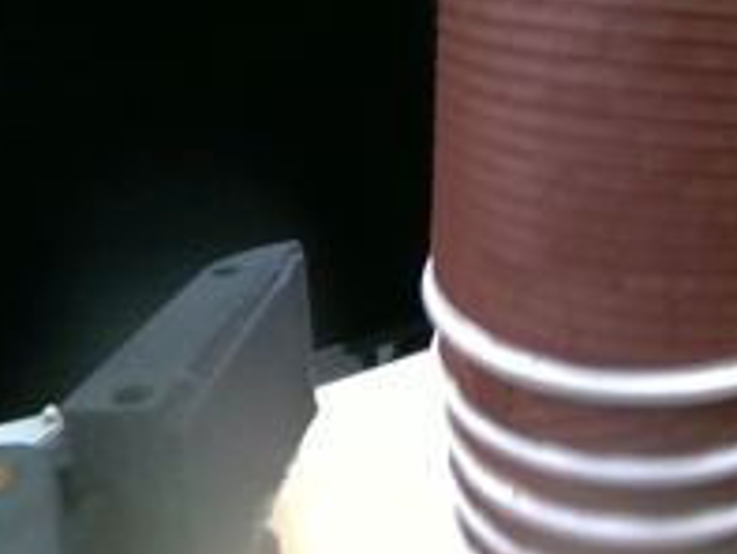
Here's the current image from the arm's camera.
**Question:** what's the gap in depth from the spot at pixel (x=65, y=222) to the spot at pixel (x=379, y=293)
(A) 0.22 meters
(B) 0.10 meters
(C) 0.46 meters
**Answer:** A

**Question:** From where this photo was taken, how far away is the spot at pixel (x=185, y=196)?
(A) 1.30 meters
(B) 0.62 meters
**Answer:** A

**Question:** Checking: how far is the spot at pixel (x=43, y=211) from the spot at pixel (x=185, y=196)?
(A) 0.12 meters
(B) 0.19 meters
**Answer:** B

